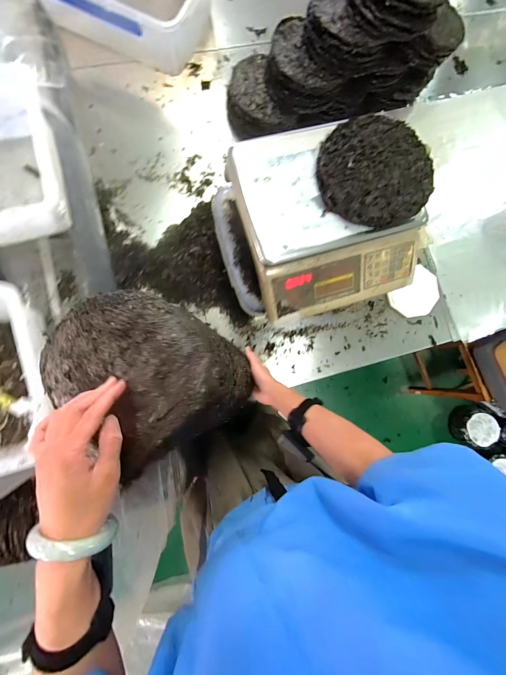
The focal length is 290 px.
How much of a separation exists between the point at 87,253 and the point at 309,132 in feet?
1.671

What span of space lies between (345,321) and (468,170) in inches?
24.50

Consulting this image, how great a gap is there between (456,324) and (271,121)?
2.395 feet

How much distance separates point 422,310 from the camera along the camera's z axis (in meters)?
0.796

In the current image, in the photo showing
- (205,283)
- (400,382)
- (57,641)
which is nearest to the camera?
(57,641)

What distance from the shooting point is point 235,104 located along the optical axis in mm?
760

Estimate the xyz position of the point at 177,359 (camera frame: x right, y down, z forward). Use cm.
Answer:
(-8.2, 2.4, 31.7)

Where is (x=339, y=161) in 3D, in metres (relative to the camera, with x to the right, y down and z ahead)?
(0.148, -0.303, 0.501)

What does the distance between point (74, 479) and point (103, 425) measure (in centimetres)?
5.5

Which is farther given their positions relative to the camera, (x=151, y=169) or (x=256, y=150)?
(x=151, y=169)

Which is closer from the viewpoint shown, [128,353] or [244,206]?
[128,353]

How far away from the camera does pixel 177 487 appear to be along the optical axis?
818 mm

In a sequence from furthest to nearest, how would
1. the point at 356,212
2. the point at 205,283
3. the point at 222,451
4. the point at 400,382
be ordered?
the point at 400,382, the point at 222,451, the point at 205,283, the point at 356,212

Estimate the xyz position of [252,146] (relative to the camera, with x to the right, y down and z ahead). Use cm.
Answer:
(-0.1, -34.6, 52.6)

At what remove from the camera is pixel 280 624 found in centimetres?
22.8

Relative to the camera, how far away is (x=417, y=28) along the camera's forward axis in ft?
2.129

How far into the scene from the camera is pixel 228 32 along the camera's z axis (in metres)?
1.134

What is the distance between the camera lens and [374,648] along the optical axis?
0.681ft

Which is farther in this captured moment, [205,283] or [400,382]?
[400,382]

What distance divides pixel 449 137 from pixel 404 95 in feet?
0.596

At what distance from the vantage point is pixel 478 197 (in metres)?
0.865

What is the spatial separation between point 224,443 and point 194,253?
2.134 feet

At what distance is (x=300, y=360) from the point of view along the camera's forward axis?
762 mm
